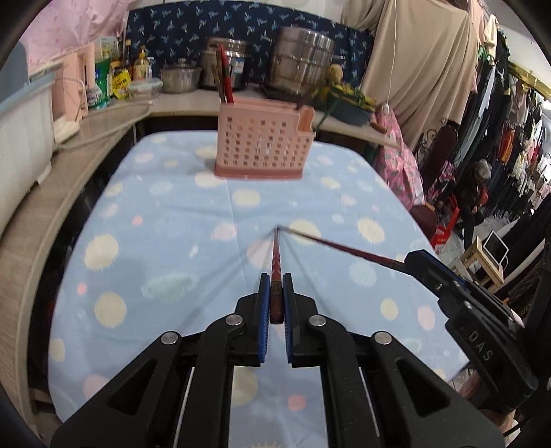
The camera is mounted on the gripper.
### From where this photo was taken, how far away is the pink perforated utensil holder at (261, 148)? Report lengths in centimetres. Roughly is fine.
I'd estimate 37 centimetres.

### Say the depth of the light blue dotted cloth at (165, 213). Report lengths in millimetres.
It's 301 millimetres away.

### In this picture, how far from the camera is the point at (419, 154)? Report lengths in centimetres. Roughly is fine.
Looks like 124 centimetres.

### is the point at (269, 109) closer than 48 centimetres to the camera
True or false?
True.

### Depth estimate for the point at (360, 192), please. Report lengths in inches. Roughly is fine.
18 inches.

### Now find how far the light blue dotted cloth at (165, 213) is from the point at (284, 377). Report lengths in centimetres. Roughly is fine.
About 28 centimetres.

